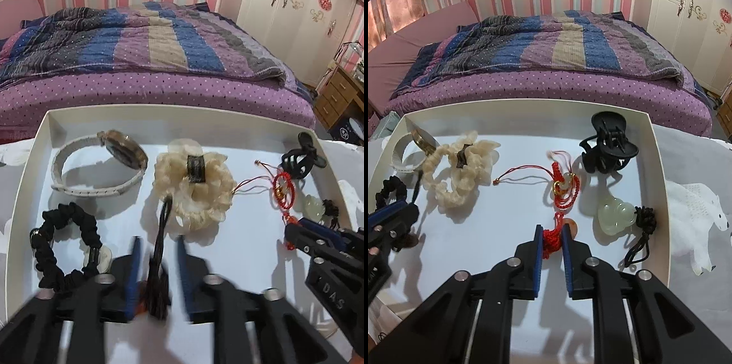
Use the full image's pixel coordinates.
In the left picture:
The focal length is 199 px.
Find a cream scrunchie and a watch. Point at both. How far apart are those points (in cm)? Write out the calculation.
Cream scrunchie: pixel (195, 189), depth ≈ 16.3 cm
Watch: pixel (100, 172), depth ≈ 17.5 cm
Difference across the image ≈ 8.4 cm
Depth difference = 17.5 − 16.3 = 1.2 cm
Straight-line distance = √(difference across the image² + depth difference²) = √(8.4² + 1.2²) = 8.5 cm
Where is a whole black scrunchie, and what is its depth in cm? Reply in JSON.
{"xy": [65, 242], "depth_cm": 14.4}
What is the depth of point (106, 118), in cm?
17.9
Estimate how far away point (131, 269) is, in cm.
8.3
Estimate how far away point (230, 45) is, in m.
0.86
